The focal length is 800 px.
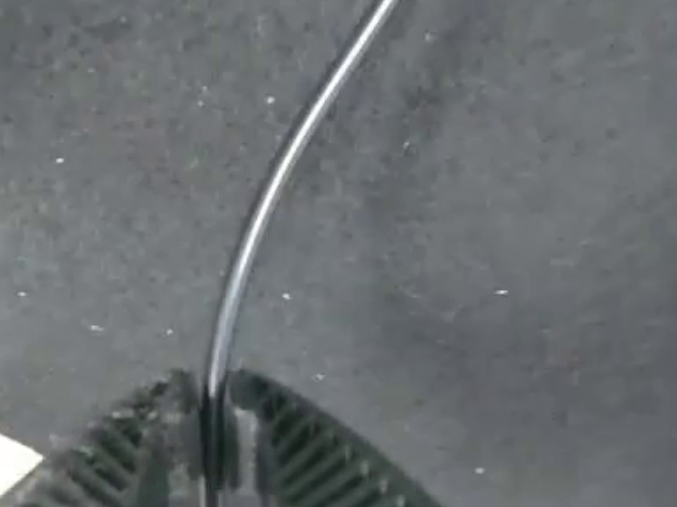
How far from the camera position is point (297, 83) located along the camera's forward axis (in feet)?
0.492

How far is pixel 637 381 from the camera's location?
0.183 meters

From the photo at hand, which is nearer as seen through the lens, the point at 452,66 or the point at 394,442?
the point at 452,66

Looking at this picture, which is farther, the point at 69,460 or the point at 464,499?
the point at 464,499

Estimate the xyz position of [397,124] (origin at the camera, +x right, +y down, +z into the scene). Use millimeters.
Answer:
(11, -24, 155)

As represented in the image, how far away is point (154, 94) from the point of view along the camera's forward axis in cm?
14.8

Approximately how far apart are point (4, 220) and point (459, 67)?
93 millimetres

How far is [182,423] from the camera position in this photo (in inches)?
4.67

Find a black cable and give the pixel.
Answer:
[298, 143]

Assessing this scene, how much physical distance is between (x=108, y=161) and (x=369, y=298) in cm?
6.0

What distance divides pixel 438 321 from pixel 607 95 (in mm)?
55

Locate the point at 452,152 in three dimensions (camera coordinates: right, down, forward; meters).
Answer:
(0.022, -0.019, 0.158)

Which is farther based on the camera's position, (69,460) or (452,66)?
(452,66)

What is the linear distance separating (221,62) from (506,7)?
52 mm

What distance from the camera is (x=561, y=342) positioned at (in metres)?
0.177

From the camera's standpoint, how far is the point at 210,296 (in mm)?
166

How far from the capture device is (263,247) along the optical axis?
162 millimetres

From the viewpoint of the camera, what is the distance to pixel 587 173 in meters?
0.162
